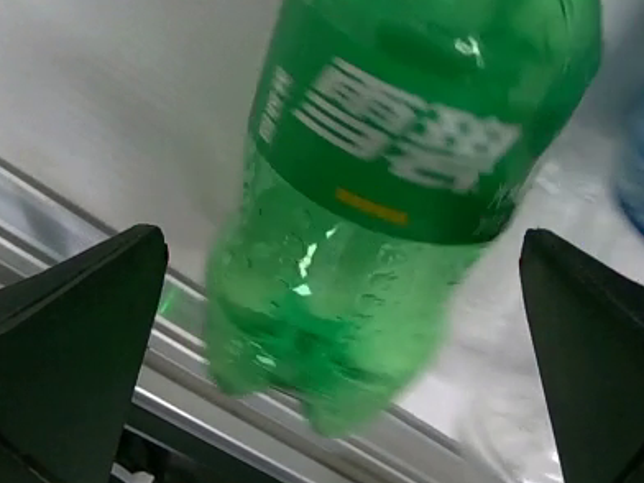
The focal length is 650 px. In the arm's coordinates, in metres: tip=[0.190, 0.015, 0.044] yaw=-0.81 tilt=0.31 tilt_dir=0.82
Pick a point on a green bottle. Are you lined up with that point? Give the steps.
Green bottle: at (409, 114)
Spot straight below the gripper: (338, 241)
Gap right in the picture ≈ 0.014 m
Gap up in the picture ≈ 0.045 m
Picture right, in the arm's axes = (cos(yaw), sin(yaw)) = (cos(-0.81), sin(-0.81)) = (0.689, -0.724)
Picture up, in the arm's axes = (-sin(yaw), cos(yaw)) = (0.724, 0.689)
Move = gap right × picture right + gap up × picture up = 0.014 × (0.689, -0.724) + 0.045 × (0.724, 0.689) = (0.042, 0.021) m
Target = tip + move = (0.190, 0.015) + (0.042, 0.021) = (0.232, 0.036) m
Length of the move = √(0.042² + 0.021²) = 0.047 m
Lined up (within 0.02 m)? 0.047 ≥ 0.02, so no
